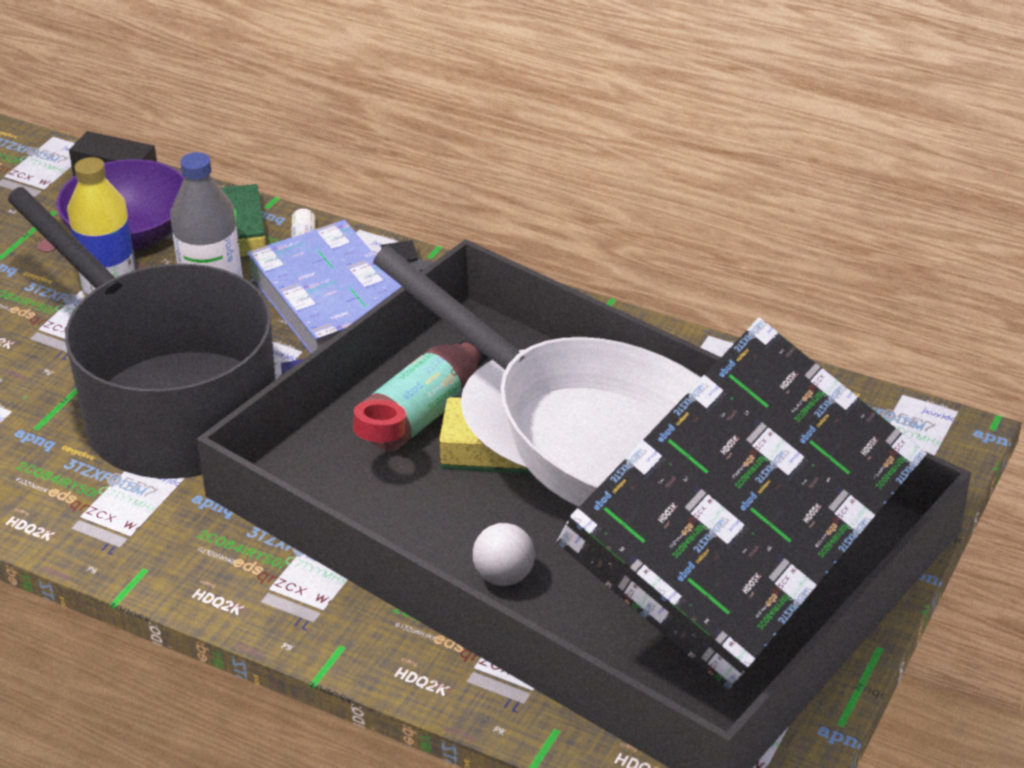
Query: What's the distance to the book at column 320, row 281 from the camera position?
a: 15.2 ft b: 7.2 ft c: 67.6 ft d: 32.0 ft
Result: b
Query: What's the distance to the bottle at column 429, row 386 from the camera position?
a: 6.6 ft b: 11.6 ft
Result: a
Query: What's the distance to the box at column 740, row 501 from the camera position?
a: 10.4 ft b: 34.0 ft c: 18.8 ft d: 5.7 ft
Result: d
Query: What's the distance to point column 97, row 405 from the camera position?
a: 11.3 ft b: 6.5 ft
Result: b
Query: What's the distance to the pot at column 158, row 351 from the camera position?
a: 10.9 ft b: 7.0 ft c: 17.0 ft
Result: b
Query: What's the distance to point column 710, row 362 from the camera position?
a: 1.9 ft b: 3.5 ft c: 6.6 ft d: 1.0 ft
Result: c
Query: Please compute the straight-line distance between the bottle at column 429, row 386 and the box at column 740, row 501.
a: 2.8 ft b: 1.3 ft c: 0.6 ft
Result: b
